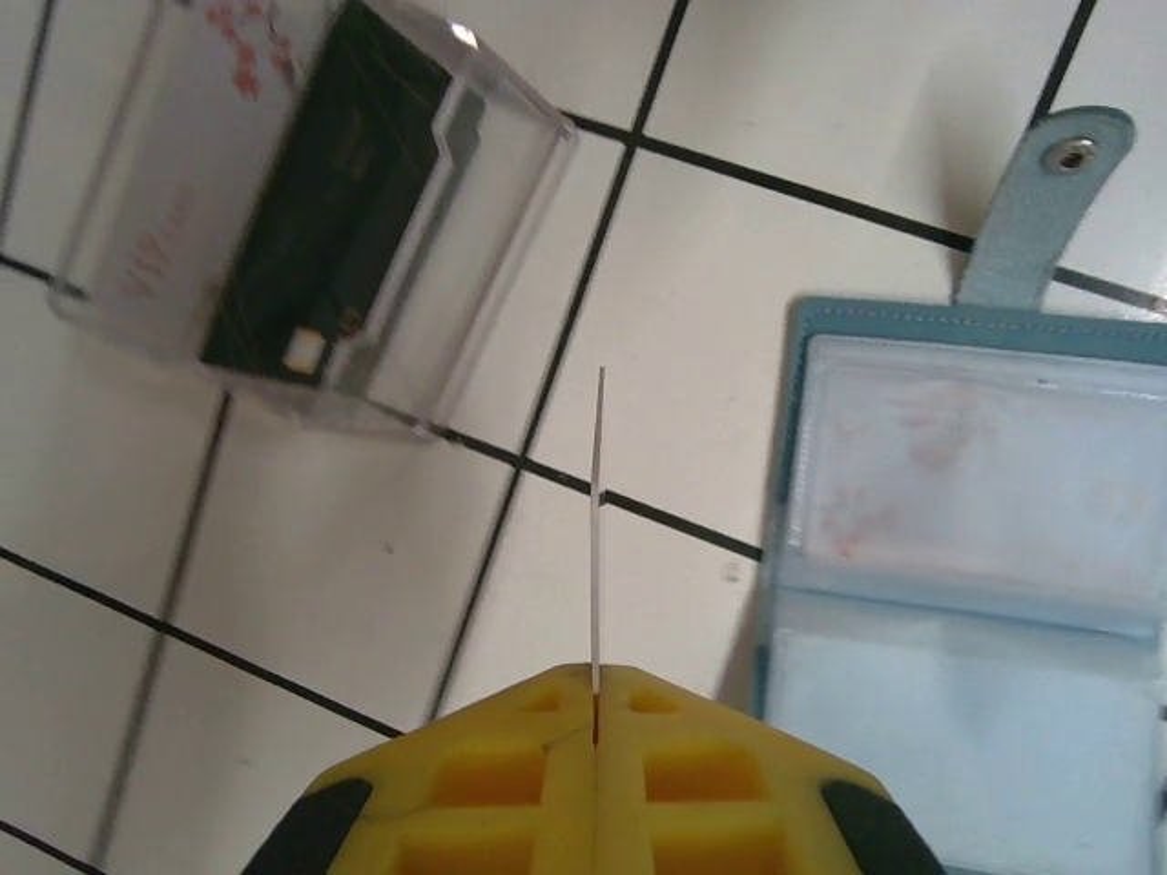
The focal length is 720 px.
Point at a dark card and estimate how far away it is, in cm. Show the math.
Position in the image: (338, 183)
Edges: (267, 378), (405, 39)
Span in the image = sqrt((405 - 267)**2 + (378 - 39)**2) = 366 px
Actual span ~ 9.3 cm
Distance from the camera = focal length * actual span / span in the image = 720 * 9.3 / 366 = 18.3 cm
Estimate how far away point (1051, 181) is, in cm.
16.7
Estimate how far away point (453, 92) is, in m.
0.193
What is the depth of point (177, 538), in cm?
24.3
